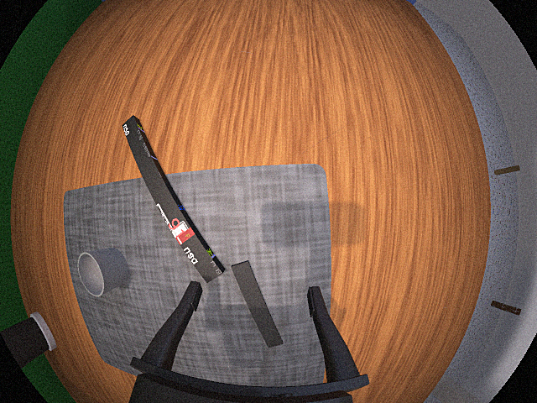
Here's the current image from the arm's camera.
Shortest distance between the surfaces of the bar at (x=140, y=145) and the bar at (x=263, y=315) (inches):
0.2 inches
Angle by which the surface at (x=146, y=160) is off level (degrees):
0 deg
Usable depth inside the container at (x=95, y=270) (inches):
1.2 inches
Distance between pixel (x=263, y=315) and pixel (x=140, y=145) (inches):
7.0 inches
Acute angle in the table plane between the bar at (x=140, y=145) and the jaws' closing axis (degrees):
54 deg
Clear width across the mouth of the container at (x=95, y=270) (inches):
1.4 inches
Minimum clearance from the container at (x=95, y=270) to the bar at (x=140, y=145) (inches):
2.7 inches
